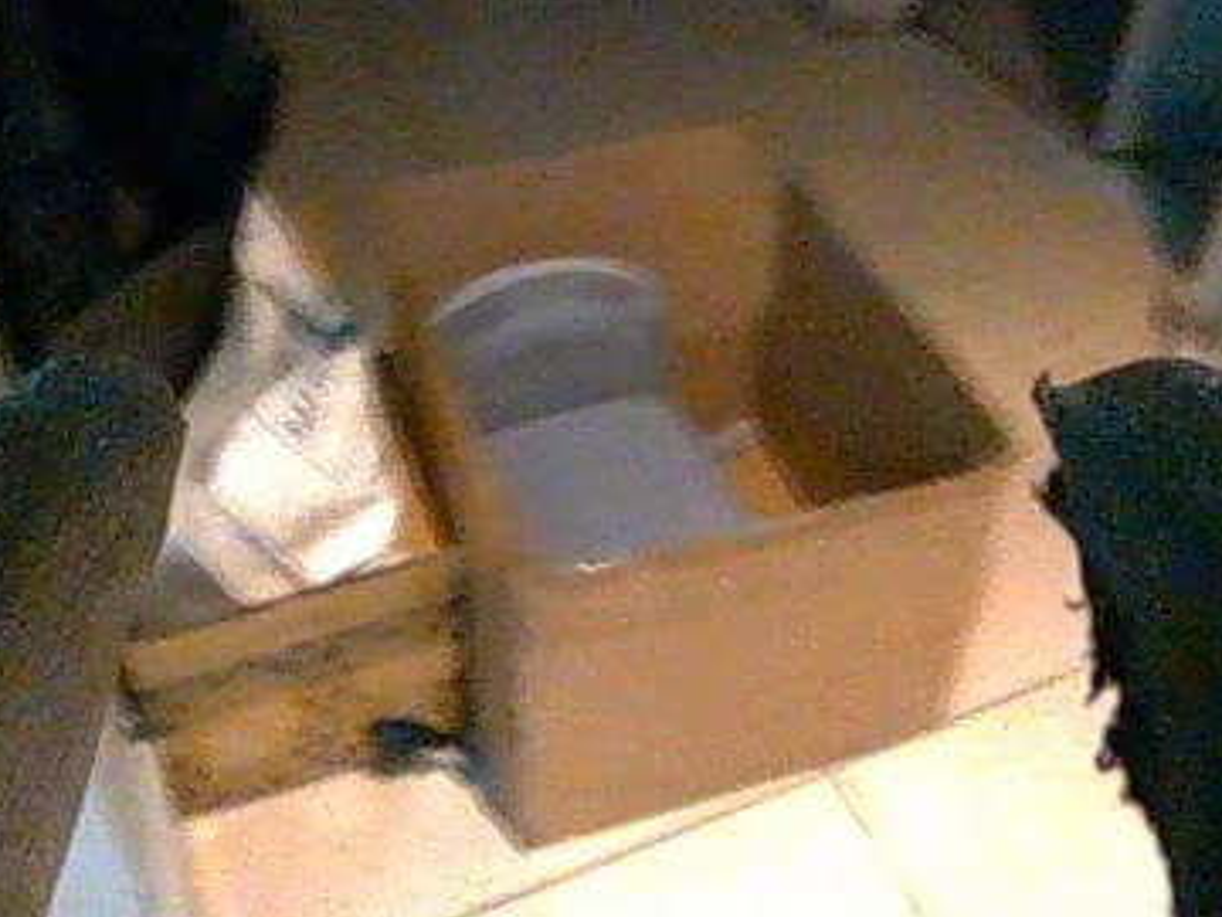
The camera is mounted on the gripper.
Quick question, how long is the brown cardboard box at 650,684?
43.8 cm
the brown cardboard box at 650,684, width
31.0 cm
